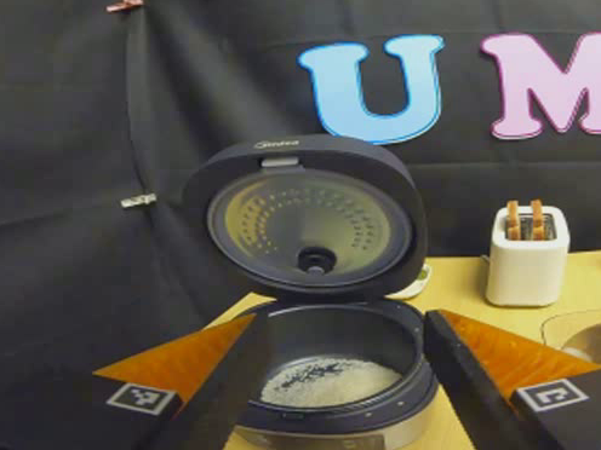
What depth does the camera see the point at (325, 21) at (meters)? 0.807 m
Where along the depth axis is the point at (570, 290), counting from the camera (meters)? 0.615 m
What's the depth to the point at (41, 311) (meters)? 0.833 m
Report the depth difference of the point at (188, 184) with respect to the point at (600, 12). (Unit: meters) -0.215 m
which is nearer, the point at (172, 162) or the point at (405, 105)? the point at (405, 105)
